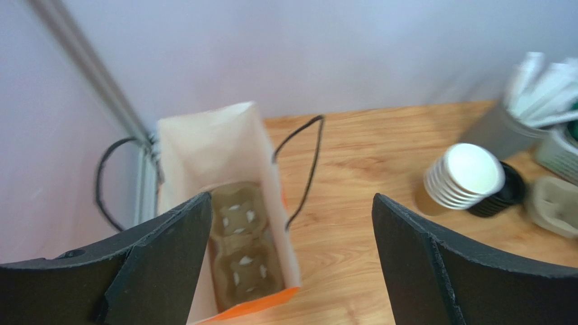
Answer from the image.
Operator: Work out which of the bag at pixel 210,149 and the brown cardboard cup carrier at pixel 241,254 is closer to the camera. Answer in a sentence.
Robot: For the bag at pixel 210,149 versus the brown cardboard cup carrier at pixel 241,254, closer to the camera is the bag.
Operator: depth from camera for the spot at 316,32
Answer in a sentence.
Robot: The z-distance from the camera to the spot at 316,32 is 18.9 inches.
Operator: camera to the spot at 240,143 distance pls
Answer in a sentence.
Robot: Relative to the camera, the spot at 240,143 sits at a depth of 16.6 inches.
Operator: Tell me the distance from the viewpoint to the spot at 411,104. Answer in a sentence.
Robot: The camera sees the spot at 411,104 at a depth of 27.8 inches.
